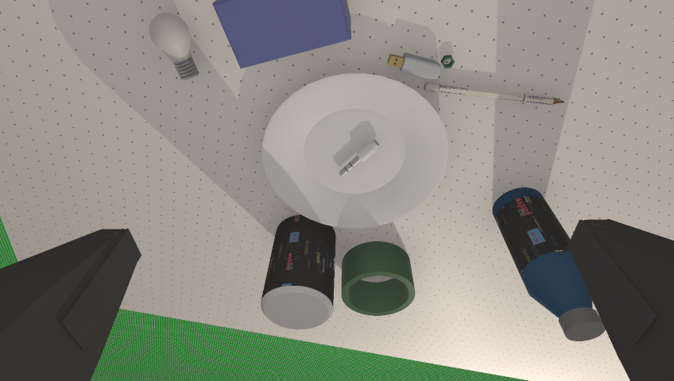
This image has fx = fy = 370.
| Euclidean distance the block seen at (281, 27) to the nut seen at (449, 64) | 0.151 m |
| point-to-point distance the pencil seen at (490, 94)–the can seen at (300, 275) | 0.245 m |
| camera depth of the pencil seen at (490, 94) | 0.328 m |
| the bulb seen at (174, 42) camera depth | 0.286 m |
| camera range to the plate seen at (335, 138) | 0.365 m |
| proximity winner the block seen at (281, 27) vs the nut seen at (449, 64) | The block |
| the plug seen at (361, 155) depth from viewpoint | 0.364 m |
